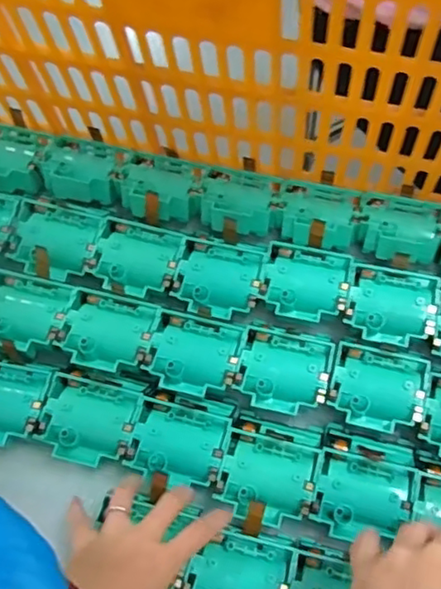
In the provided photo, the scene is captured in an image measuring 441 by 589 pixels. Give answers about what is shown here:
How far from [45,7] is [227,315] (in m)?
0.27

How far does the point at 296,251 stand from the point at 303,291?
0.04 meters

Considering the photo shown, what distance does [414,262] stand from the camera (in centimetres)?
52.2

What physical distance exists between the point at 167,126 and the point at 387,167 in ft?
0.64

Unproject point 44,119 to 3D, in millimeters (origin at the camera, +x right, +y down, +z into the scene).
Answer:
(-161, -161, 586)

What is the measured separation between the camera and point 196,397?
502mm

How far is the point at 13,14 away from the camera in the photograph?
463mm

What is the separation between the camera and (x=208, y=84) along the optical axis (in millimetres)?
475

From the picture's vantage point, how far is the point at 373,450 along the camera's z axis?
47.3 cm

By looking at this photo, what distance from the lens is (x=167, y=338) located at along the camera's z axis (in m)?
0.51

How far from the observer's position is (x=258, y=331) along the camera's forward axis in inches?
19.92

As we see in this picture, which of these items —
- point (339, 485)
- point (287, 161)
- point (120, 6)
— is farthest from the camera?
point (287, 161)

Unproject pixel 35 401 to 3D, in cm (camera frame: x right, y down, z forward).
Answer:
(-14.5, 8.5, 50.0)

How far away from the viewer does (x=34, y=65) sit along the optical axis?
0.52 m

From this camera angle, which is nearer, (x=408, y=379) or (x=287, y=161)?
(x=408, y=379)

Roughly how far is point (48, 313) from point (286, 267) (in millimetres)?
201

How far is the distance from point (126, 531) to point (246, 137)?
1.066 feet

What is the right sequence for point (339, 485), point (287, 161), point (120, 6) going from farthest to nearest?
point (287, 161)
point (339, 485)
point (120, 6)

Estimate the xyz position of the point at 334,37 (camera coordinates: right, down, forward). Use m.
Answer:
(0.075, -0.166, 0.395)

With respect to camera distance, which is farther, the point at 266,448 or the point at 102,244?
the point at 102,244

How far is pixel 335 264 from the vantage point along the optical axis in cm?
52.4

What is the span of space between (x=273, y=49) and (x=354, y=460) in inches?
12.05

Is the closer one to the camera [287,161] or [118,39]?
[118,39]
